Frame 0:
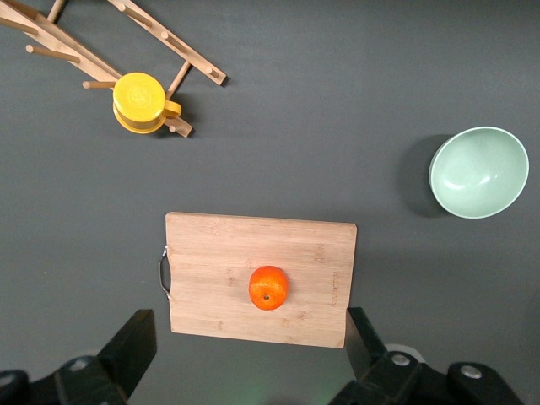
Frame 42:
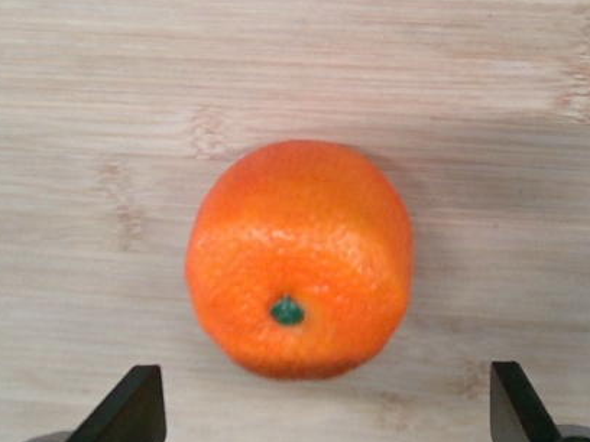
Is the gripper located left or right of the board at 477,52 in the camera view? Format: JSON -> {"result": "left"}
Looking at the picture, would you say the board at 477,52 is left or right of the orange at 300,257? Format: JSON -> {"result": "right"}
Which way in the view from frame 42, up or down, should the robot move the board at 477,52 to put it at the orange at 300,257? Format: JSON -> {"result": "down"}
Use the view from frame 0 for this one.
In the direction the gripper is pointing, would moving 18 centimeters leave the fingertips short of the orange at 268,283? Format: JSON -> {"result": true}
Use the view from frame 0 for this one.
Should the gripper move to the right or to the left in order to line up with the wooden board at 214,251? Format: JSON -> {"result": "left"}
